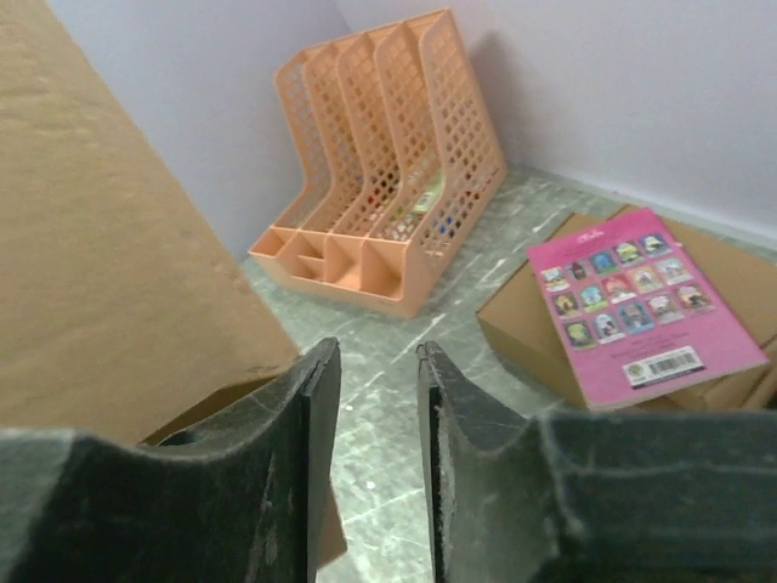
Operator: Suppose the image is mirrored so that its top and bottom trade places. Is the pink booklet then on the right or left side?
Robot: Right.
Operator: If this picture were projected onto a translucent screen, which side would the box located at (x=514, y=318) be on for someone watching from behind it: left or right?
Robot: Left.
